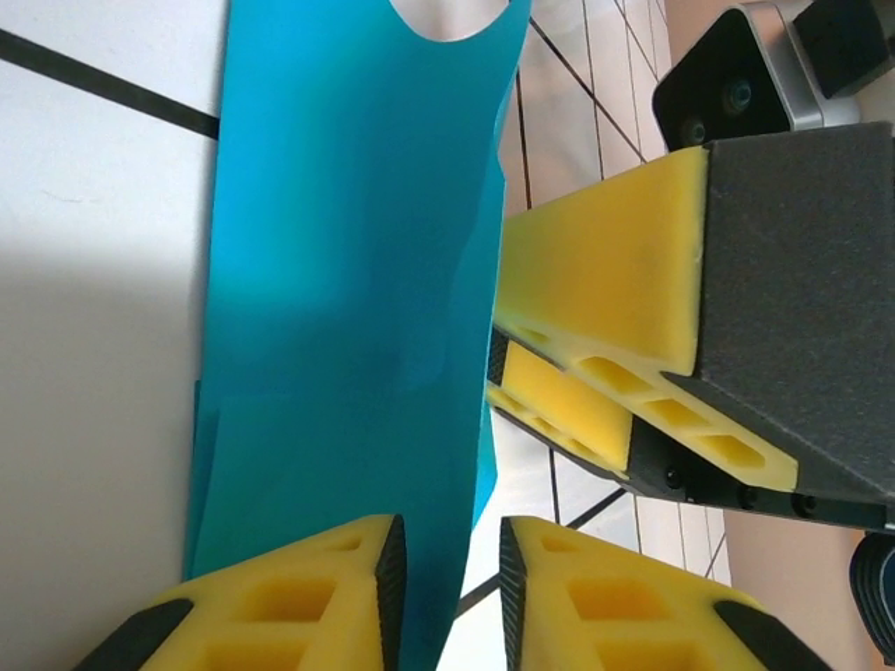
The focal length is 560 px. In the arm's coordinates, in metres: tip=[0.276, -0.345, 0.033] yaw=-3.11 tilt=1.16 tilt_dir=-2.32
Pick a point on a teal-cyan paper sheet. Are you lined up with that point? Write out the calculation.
Teal-cyan paper sheet: at (358, 210)
Spot straight below the gripper: (445, 539)
Gap right in the picture ≈ -0.003 m
Gap up in the picture ≈ 0.065 m
Picture right, in the arm's axes = (cos(yaw), sin(yaw)) = (cos(-3.11), sin(-3.11)) = (-1.000, -0.032)
Picture up, in the arm's axes = (-sin(yaw), cos(yaw)) = (0.032, -1.000)
Move = gap right × picture right + gap up × picture up = -0.003 × (-1.000, -0.032) + 0.065 × (0.032, -1.000) = (0.005, -0.065) m
Target = tip + move = (0.276, -0.345) + (0.005, -0.065) = (0.281, -0.410) m
Length of the move = √(0.005² + (-0.065)²) = 0.065 m
Lined up (within 0.02 m)? 0.065 ≥ 0.02, so no
